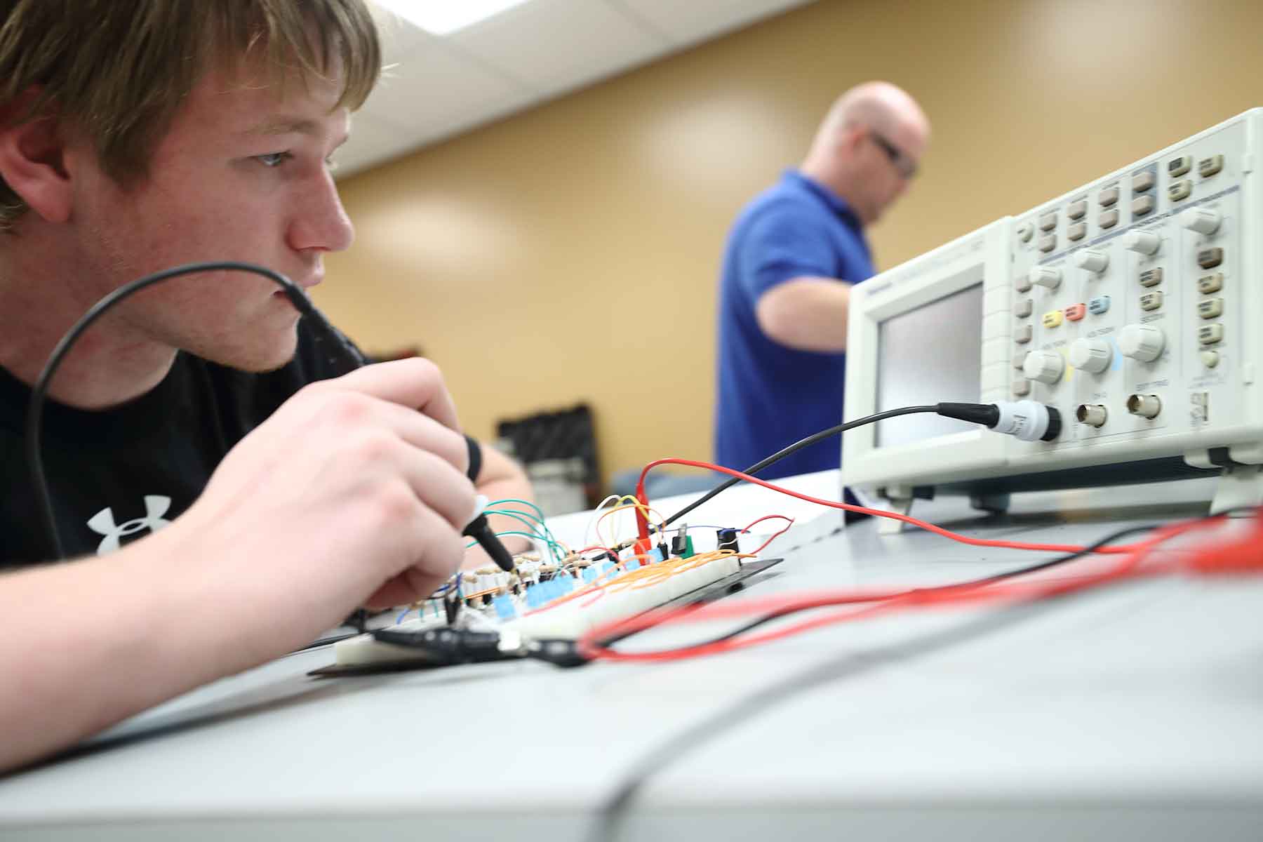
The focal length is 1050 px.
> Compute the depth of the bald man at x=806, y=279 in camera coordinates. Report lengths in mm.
1952mm, roughly.
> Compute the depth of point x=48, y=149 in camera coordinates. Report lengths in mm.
988mm, roughly.
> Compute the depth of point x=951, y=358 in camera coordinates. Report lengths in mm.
1001mm, roughly.
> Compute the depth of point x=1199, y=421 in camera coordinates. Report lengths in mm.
744mm, roughly.
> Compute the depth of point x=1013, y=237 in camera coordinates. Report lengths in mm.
916mm, roughly.
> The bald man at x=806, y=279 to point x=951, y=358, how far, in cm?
About 97.3cm apart.
